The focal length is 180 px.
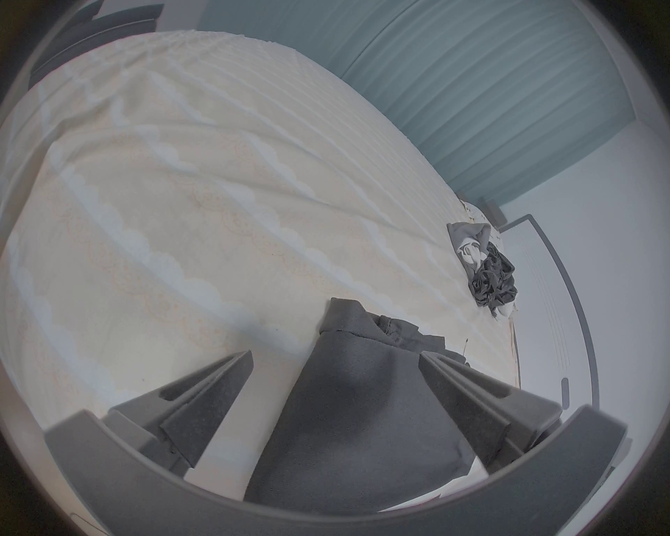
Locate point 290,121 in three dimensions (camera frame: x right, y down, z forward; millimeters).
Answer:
(-66, -223, 225)

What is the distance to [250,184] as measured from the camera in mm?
141

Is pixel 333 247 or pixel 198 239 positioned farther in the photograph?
pixel 333 247

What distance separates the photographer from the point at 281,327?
0.12m

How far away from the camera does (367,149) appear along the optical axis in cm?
35.5

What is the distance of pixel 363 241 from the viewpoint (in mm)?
201

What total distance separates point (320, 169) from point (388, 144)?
46.3 cm

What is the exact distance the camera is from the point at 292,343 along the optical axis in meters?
0.12

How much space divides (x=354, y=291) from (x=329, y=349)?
65 millimetres

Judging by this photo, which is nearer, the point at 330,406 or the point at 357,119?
the point at 330,406

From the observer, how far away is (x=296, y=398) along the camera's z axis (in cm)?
9.1

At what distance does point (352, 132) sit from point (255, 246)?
0.39m

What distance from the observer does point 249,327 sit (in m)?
0.10

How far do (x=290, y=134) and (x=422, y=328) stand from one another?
311 millimetres

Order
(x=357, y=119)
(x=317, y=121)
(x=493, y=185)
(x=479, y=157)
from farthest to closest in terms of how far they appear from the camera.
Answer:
1. (x=493, y=185)
2. (x=479, y=157)
3. (x=357, y=119)
4. (x=317, y=121)

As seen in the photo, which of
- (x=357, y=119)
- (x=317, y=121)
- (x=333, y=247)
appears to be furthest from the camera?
(x=357, y=119)

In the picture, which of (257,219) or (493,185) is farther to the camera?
(493,185)

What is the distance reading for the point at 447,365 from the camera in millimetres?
70

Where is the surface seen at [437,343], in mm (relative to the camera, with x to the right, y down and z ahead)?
(135, 99, 206)

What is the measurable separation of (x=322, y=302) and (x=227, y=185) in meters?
0.12

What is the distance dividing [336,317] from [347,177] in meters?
0.20

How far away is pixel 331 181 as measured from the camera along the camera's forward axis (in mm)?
213

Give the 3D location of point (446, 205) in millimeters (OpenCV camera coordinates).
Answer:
(467, -263, 660)
